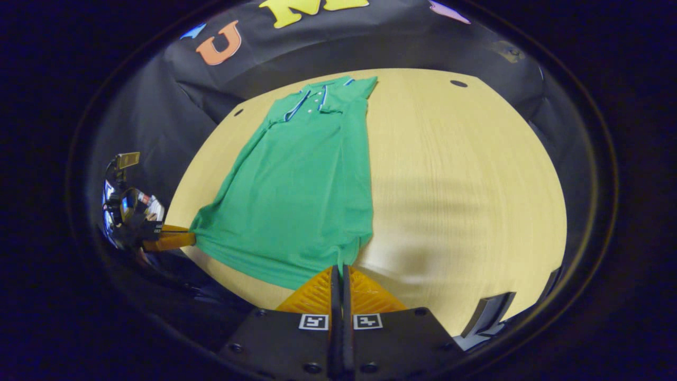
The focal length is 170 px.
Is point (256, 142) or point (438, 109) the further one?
point (256, 142)

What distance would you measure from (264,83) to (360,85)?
0.479 m

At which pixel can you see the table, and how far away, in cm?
(465, 174), 18.5 cm

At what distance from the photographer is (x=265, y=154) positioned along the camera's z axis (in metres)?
0.308

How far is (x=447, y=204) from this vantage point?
177 mm

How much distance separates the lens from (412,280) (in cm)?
14.7

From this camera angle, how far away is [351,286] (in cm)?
10.3

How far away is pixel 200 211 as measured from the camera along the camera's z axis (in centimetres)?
25.5

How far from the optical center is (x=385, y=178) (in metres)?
0.219

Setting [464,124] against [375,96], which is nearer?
[464,124]

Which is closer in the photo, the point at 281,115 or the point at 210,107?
the point at 281,115

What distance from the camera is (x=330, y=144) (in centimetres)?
27.5

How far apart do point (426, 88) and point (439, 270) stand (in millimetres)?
451

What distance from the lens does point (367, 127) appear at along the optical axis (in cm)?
27.9

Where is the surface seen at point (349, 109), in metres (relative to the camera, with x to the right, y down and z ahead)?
(0.022, -0.200, 0.309)

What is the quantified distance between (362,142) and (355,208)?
127 millimetres

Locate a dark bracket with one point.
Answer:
[487, 315]

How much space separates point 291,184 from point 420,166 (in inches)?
7.50

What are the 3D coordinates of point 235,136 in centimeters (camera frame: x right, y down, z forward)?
(-32.6, -20.8, 42.9)

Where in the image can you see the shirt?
(296,191)
